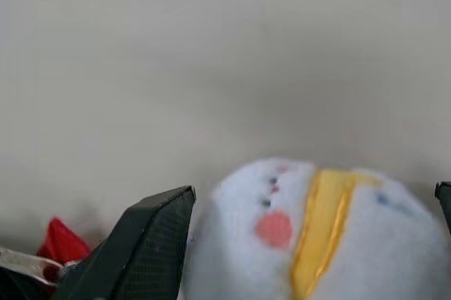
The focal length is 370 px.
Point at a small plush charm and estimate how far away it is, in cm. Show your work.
Position in the image: (317, 267)
Edge pixels: (193, 238), (445, 297)
Span in the image = sqrt((445 - 193)^2 + (297 - 238)^2) = 259 px
Real span ≈ 6.0 cm
Distance = focal length * real span / span in the image = 370 * 6.0 / 259 = 8.6 cm
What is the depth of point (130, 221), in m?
0.073
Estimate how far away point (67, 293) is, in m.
0.058
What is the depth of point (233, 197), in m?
0.092
